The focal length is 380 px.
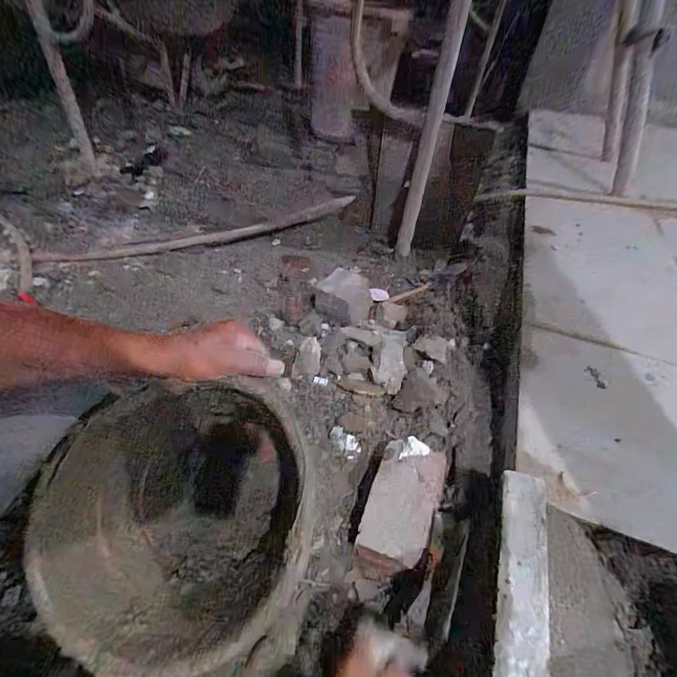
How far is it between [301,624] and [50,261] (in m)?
1.098

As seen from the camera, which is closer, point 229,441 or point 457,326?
point 229,441

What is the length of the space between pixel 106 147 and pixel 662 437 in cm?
203.3

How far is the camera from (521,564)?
0.416 m

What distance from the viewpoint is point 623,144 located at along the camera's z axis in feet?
5.134

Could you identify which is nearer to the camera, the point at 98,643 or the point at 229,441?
the point at 98,643

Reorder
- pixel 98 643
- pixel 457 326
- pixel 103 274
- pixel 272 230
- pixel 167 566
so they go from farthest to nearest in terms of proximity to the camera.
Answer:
pixel 272 230 → pixel 103 274 → pixel 457 326 → pixel 167 566 → pixel 98 643

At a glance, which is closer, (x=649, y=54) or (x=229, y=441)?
(x=229, y=441)

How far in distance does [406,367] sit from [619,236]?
864mm

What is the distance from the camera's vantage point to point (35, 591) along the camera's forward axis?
352mm

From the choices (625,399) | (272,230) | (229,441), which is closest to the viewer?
(229,441)

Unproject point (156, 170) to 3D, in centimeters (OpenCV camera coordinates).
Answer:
(-72.5, -66.8, 151.0)

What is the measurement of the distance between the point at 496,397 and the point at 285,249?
2.539 ft

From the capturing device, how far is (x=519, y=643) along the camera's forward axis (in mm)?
366

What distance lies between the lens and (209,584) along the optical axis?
17.95 inches

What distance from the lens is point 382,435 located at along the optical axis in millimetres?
722

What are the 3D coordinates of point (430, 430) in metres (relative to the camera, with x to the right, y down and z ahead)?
(0.173, 0.174, 0.717)

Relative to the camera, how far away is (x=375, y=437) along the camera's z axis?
714 mm

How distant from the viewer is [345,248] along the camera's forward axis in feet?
4.129

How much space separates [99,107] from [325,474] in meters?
2.081

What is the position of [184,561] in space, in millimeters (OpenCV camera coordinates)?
(-194, 282, 480)

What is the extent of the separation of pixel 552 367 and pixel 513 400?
3.66 inches

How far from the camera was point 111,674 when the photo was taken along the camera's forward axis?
34.1cm
